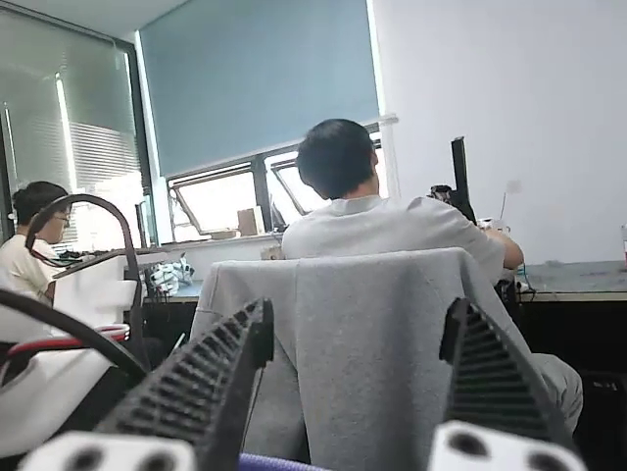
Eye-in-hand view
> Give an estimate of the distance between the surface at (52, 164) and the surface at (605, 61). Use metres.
2.78
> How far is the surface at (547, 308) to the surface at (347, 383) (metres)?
0.79
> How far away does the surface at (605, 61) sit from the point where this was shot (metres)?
1.53
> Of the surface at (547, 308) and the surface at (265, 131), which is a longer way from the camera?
surface at (265, 131)
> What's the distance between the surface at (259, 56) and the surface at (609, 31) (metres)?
1.63
